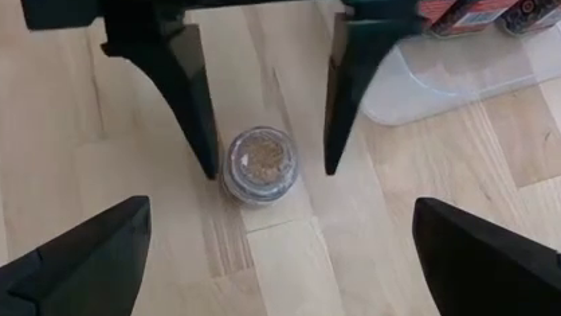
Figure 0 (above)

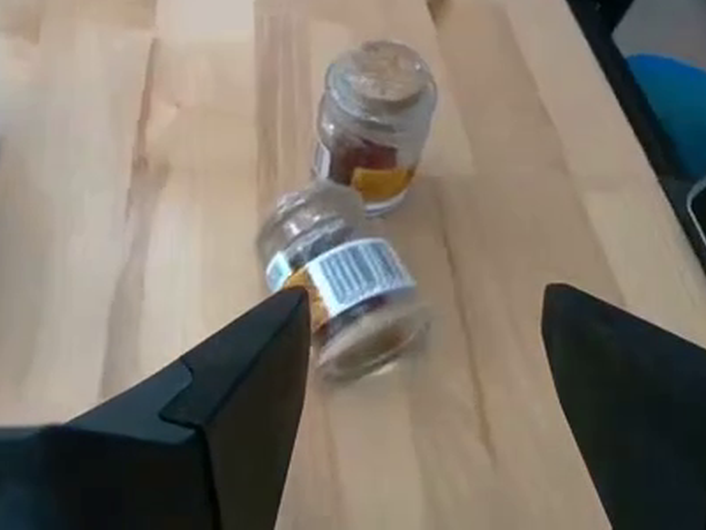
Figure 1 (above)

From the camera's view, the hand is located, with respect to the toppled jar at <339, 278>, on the right.
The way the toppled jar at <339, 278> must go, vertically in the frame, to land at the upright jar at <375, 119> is up.
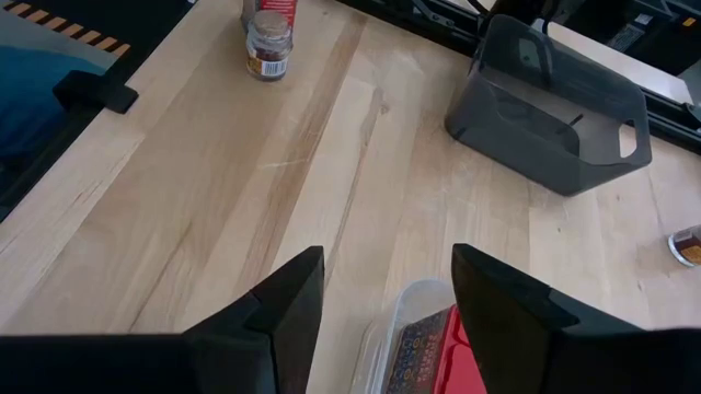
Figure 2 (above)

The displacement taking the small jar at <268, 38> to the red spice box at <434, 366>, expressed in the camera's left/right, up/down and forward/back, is 126 millimetres right, 248 millimetres down and 110 millimetres back.
